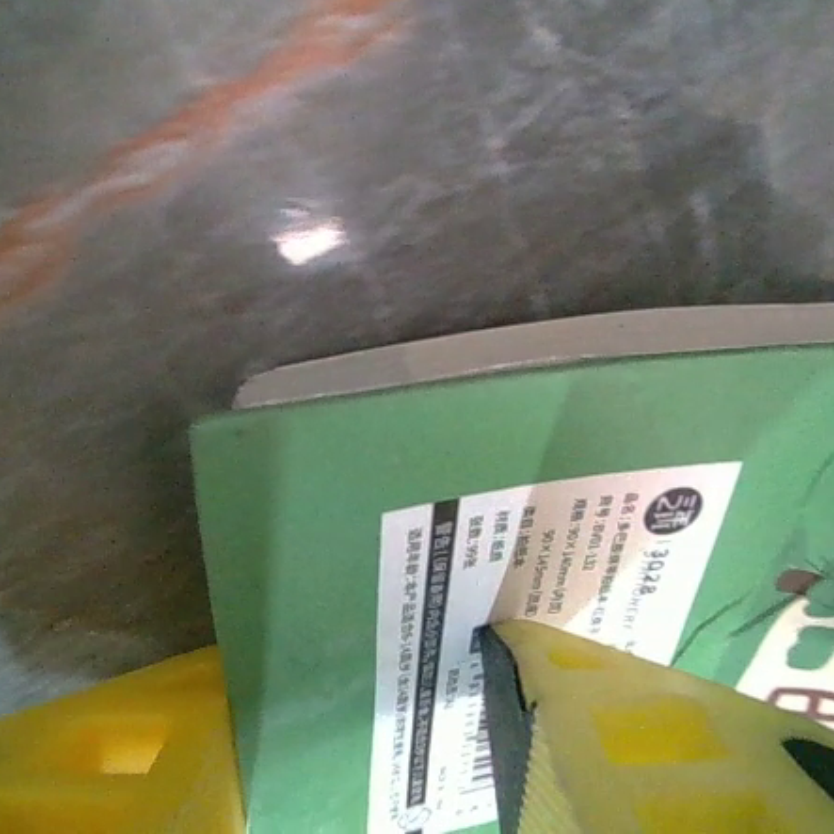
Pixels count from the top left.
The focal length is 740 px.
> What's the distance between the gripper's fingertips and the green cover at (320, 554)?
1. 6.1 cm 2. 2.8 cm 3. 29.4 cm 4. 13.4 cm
2
